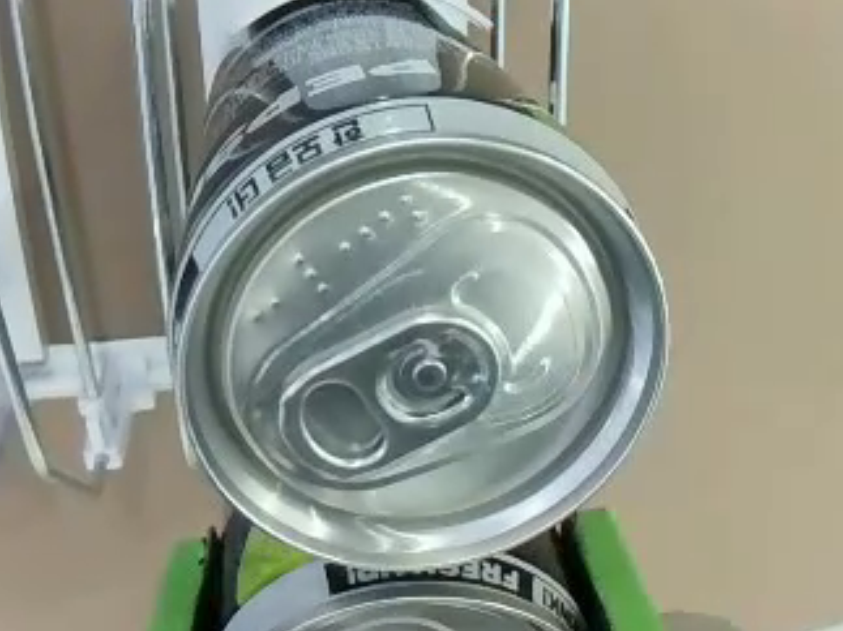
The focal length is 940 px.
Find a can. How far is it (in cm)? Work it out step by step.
Pixel: (421, 319)
Edge pixels: (186, 241), (666, 331)
Span in the image = sqrt((666 - 186)^2 + (331 - 241)^2) = 488 px
Actual span ≈ 5.4 cm
Depth = focal length * actual span / span in the image = 940 * 5.4 / 488 = 10.4 cm
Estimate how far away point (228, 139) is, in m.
0.125
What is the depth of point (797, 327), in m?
0.285
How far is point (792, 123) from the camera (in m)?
0.252
